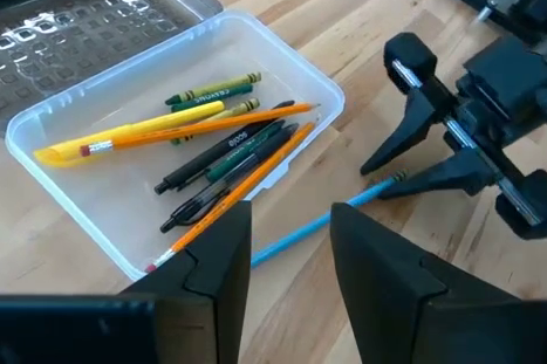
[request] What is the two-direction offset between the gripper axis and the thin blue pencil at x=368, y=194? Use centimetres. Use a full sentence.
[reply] The alignment correction needed for the thin blue pencil at x=368, y=194 in gripper coordinates is 7.6 centimetres to the right and 8.0 centimetres down.
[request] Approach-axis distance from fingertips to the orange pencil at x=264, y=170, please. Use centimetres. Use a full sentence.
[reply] The fingertips would draw level with the orange pencil at x=264, y=170 after a forward move of 17.0 centimetres.
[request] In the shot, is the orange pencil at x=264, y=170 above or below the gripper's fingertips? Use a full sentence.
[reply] The orange pencil at x=264, y=170 appears above the gripper's fingertips in the shot.
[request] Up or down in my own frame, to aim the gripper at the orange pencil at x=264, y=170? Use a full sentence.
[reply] For pointing at the orange pencil at x=264, y=170, the required vertical shift in the gripper's frame is down.
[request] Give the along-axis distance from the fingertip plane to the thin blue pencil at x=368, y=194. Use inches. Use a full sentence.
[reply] In the pointing direction, the distance still to close between the jaws and the thin blue pencil at x=368, y=194 is 7.3 inches.
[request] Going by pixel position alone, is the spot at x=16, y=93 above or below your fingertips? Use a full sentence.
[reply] The spot at x=16, y=93 appears above the fingertips in the photo.
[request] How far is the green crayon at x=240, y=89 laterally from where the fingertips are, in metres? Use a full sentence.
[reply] The left/right displacement of the green crayon at x=240, y=89 relative to the tool tip is 0.030 metres to the left.
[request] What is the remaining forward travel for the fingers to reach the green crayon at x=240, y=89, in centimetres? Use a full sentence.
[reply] For the fingertips to be even with the green crayon at x=240, y=89, the arm must advance 23.7 centimetres.
